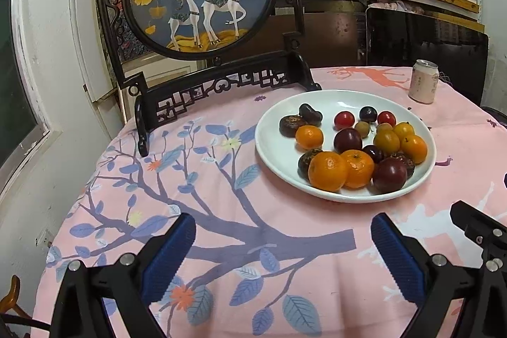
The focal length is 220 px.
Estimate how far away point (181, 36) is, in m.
0.329
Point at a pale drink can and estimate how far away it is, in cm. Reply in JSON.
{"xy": [424, 72], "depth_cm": 36.8}
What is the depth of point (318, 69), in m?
0.588
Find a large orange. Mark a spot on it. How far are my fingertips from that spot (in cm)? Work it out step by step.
Where the fingertips would meet: pixel (281, 209), depth ~ 13.1 cm
Large orange: pixel (328, 169), depth ~ 20.3 cm
Forward = object depth - fingertip depth = 20.3 - 13.1 = 7.2 cm
Right of the fingertips ~ 4.4 cm
Down from the fingertips ~ -1.9 cm
Straight-line distance = sqrt(forward**2 + right**2 + down**2) = sqrt(7.2**2 + 4.4**2 + (-1.9)**2) = 8.6 cm
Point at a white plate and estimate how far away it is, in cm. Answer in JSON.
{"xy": [279, 152], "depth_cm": 29.6}
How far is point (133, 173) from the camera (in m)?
0.305
